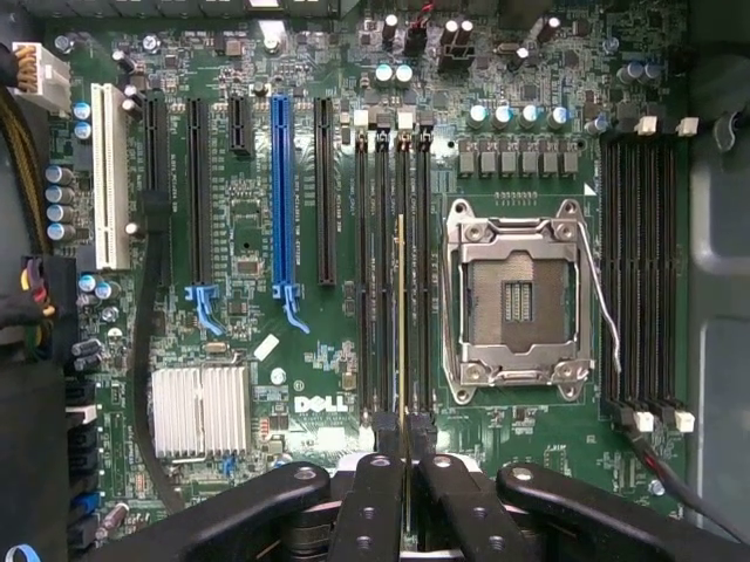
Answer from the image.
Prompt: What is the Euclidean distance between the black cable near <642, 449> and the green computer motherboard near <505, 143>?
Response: It's about 162 millimeters.

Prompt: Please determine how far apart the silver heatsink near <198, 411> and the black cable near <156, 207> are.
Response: approx 99 millimeters

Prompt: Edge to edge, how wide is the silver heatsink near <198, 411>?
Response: Something like 46 millimeters.

